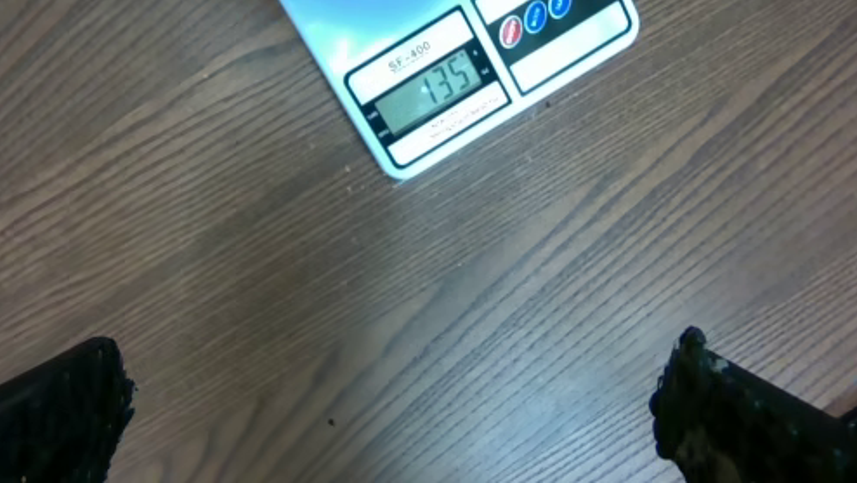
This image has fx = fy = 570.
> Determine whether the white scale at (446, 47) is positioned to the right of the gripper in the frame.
yes
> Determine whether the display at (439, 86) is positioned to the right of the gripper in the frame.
yes
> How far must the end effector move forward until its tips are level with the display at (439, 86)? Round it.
Along the tool axis, the display at (439, 86) sits beyond the tool tip by 20 centimeters.
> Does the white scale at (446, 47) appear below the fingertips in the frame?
No.
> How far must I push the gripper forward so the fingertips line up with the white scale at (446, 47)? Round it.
The approach-axis offset between the TCP and the white scale at (446, 47) is 21 centimeters.
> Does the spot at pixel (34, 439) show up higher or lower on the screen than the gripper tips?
In the photo, the spot at pixel (34, 439) appears lower than the gripper tips.
